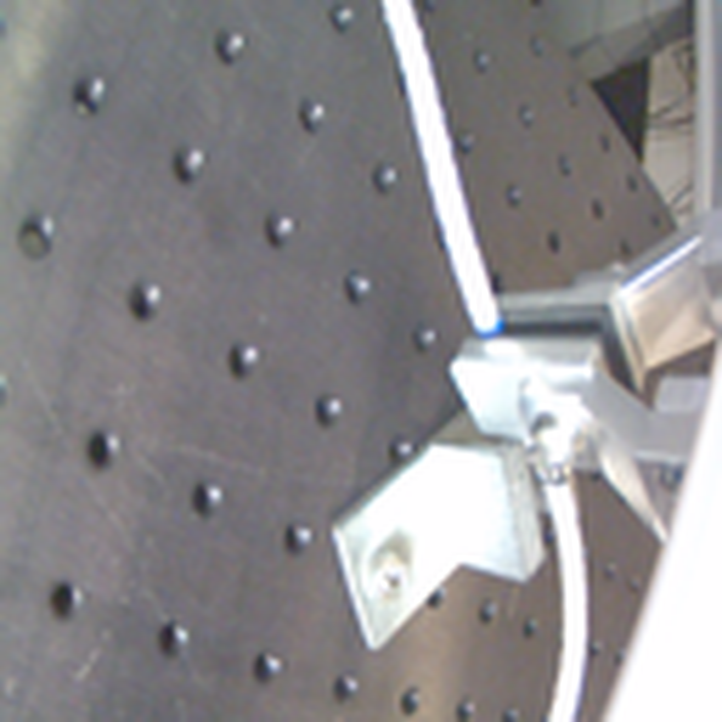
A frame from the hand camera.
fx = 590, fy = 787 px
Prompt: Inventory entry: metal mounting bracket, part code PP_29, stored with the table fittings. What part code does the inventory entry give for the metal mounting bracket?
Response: The part code given is PP_29.

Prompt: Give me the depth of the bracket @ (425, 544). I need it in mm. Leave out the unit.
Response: 156

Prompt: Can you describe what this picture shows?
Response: It shows a dark metal surface with rows of holes, with silvery metal brackets and fittings on the right and white tube-like pieces running above and below them.

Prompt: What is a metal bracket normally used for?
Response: A metal bracket is normally used to hold or support a part and fix it to a surface.

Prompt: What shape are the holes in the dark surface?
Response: The holes are round.

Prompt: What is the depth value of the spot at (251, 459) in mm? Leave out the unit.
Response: 130

